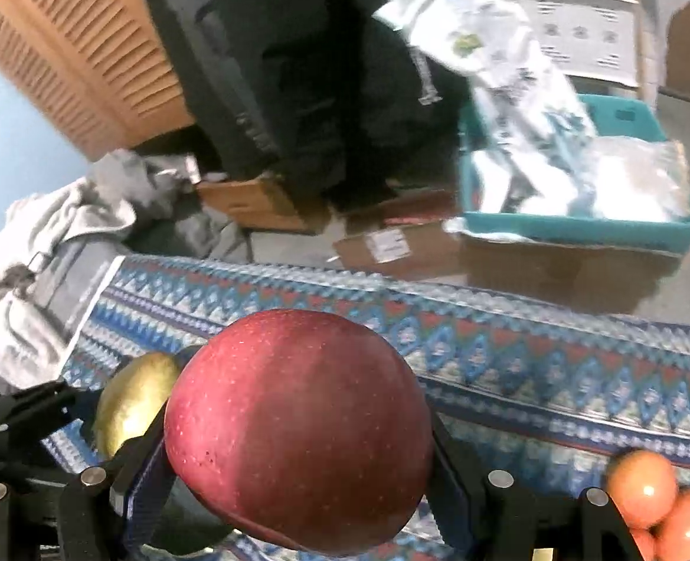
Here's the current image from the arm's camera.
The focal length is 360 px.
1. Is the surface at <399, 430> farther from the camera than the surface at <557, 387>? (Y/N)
N
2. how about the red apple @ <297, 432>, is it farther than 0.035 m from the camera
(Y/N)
Y
